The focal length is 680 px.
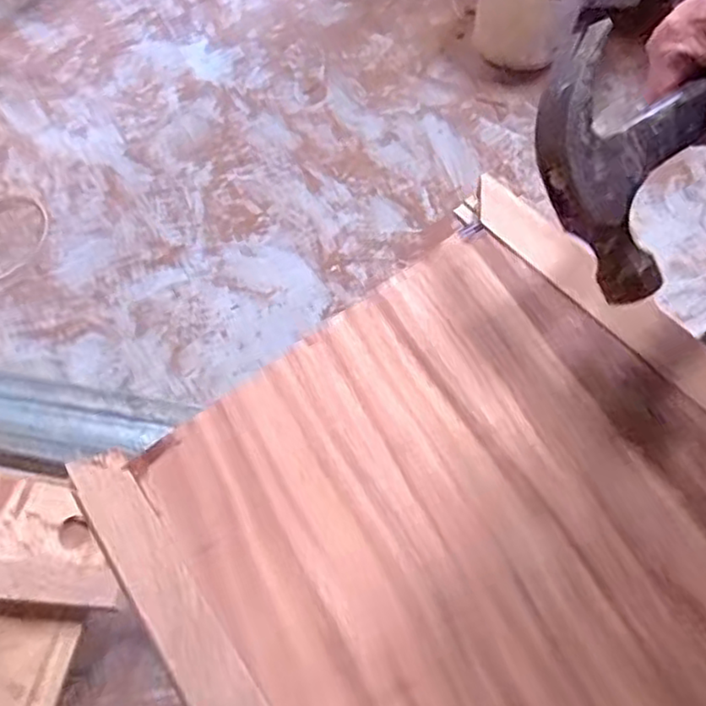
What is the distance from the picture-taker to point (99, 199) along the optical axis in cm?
134.6

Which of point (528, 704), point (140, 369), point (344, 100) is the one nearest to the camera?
point (528, 704)

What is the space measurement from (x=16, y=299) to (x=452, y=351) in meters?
1.088

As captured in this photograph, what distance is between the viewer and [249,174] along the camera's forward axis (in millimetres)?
1421

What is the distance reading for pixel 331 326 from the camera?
16.95 inches

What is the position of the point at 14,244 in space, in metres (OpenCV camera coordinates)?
(-0.679, -0.217, 1.286)

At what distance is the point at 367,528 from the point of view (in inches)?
14.81

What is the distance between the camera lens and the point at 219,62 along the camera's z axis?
156.1 centimetres

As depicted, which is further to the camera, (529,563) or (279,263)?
(279,263)

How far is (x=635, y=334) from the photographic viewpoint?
0.424m

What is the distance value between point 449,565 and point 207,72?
1.471m

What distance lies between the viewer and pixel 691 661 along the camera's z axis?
0.349 meters

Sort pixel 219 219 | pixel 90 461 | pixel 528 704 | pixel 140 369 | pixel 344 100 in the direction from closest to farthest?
pixel 528 704 → pixel 90 461 → pixel 140 369 → pixel 219 219 → pixel 344 100

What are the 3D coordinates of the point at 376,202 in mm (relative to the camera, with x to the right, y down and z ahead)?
(47, -318, 1399)

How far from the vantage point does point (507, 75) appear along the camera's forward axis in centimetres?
157.5

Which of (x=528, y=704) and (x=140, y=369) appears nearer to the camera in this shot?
(x=528, y=704)

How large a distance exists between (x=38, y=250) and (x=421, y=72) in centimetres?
96.0

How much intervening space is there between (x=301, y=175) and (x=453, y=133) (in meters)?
0.358

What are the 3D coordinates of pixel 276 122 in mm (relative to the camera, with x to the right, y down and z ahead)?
(-176, -532, 1495)

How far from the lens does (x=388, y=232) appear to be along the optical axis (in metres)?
1.356

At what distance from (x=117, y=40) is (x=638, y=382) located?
5.244 feet

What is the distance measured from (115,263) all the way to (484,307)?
3.378 feet

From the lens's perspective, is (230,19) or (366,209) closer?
(366,209)
